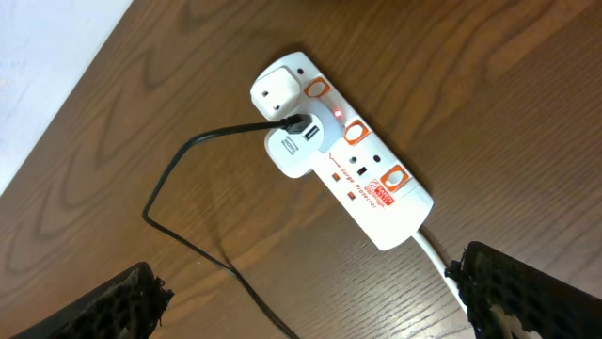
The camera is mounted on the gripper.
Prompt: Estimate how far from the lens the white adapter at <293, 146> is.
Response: 26.2 cm

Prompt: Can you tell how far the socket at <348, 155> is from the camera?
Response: 28.0 cm

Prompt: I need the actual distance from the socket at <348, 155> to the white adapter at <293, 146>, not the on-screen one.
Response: 5.3 cm

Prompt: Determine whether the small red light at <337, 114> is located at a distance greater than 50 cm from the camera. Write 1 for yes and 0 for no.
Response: 0

